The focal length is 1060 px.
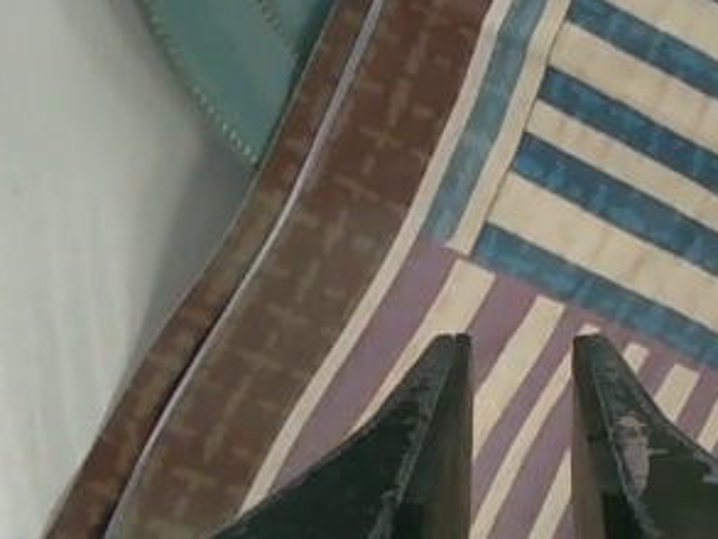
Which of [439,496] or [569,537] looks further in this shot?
[569,537]

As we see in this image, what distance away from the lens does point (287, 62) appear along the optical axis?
0.27m

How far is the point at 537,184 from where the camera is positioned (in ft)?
0.94

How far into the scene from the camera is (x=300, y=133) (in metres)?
0.27

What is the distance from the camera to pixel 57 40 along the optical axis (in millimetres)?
260

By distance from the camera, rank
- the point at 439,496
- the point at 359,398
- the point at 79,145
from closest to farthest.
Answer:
1. the point at 439,496
2. the point at 79,145
3. the point at 359,398

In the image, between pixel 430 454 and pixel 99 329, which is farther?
pixel 99 329

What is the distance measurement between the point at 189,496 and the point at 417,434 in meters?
0.19

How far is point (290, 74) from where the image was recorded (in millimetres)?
266

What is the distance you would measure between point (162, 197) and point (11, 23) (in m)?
0.05

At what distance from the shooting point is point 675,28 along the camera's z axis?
11.10 inches

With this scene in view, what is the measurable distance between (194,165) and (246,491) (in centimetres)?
8.5

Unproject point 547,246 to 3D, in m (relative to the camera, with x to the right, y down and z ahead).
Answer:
(0.053, -0.006, 0.289)

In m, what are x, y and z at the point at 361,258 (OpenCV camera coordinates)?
(0.002, -0.003, 0.280)

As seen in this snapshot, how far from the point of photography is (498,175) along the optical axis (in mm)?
283

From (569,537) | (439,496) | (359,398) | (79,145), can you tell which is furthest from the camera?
(569,537)

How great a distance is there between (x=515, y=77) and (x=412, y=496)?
0.683 feet

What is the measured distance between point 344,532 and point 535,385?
23.1cm

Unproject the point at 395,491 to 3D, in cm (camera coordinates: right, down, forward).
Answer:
(0.3, 1.8, 8.9)

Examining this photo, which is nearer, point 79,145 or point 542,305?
point 79,145

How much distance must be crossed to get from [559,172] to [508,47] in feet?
0.12

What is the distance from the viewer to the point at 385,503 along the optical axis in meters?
0.09

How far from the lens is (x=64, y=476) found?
0.912 feet
